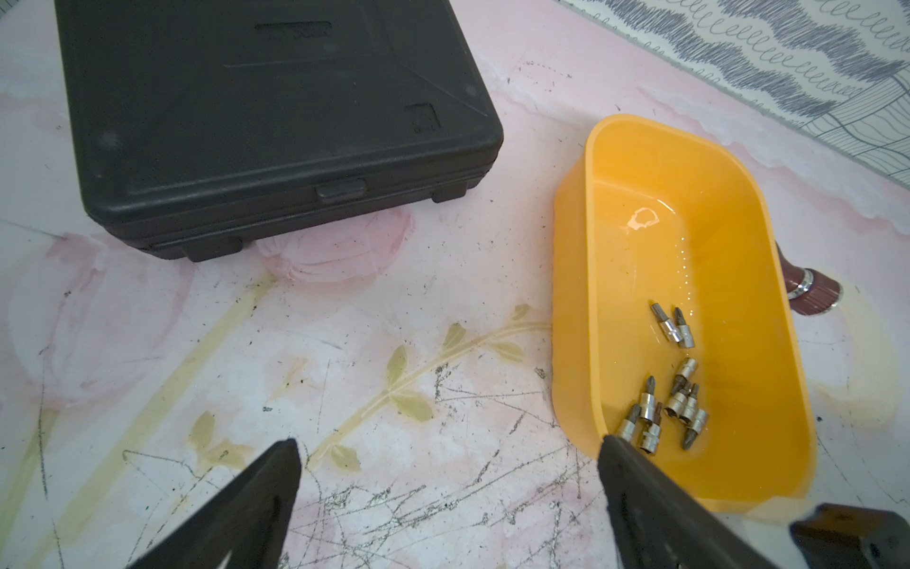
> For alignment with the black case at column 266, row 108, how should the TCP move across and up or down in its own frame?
You'd move 10.0 cm to the left and 8.6 cm up.
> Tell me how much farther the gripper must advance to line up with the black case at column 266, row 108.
Close to 13.3 cm.
